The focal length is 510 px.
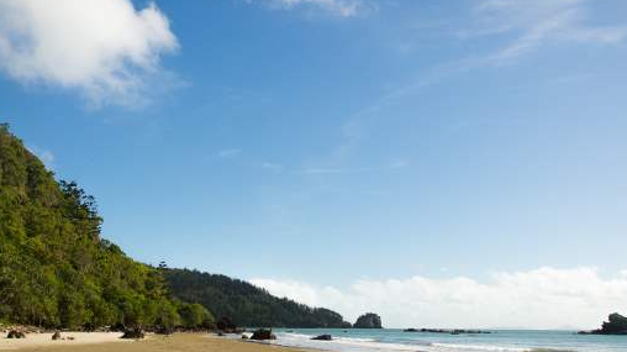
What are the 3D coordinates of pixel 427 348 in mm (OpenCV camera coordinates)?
(14569, 22067, 64924)

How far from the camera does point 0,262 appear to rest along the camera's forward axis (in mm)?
66318

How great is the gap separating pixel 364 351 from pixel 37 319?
153 ft

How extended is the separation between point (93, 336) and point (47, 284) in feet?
74.1

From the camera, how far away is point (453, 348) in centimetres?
6698

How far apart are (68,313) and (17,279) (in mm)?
15286

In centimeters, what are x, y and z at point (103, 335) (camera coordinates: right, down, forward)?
(-2695, 2039, 6448)

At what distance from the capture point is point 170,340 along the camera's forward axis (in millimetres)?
61694

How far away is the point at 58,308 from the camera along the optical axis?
256 feet

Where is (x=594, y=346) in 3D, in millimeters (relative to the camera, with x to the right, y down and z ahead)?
(43388, 26335, 79011)

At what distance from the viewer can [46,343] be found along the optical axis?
118 ft

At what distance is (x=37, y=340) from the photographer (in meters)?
41.1

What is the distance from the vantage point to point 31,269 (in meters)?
74.8

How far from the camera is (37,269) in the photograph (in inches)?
3015

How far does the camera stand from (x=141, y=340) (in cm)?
5585
